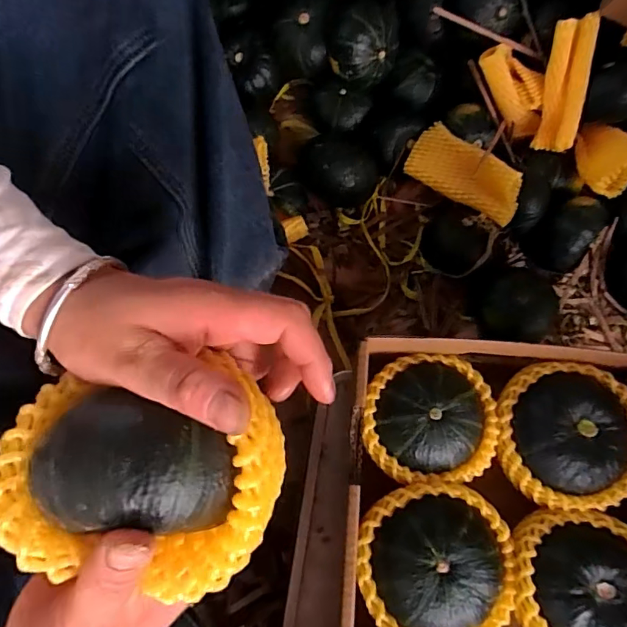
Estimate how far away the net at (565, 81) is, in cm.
54.9
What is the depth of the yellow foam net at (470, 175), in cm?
56.3
